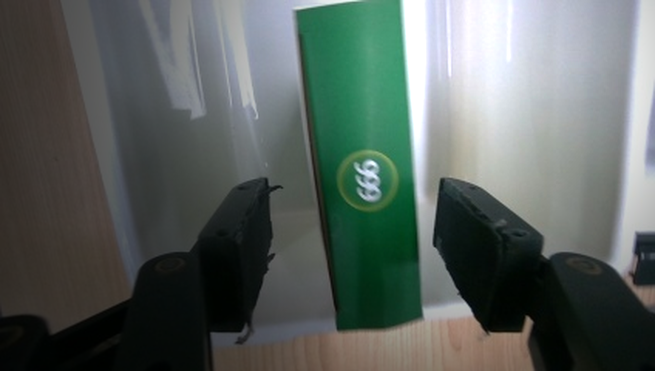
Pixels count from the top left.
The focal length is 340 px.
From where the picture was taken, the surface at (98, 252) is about 24.4 cm away.
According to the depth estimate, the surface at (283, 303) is 25.8 cm from the camera.
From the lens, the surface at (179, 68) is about 21.3 cm away.
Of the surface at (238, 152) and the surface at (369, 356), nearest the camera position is the surface at (238, 152).
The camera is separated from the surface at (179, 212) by 21.5 cm.
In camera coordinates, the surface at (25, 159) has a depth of 22.9 cm.
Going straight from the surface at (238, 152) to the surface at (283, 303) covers 12.1 cm.
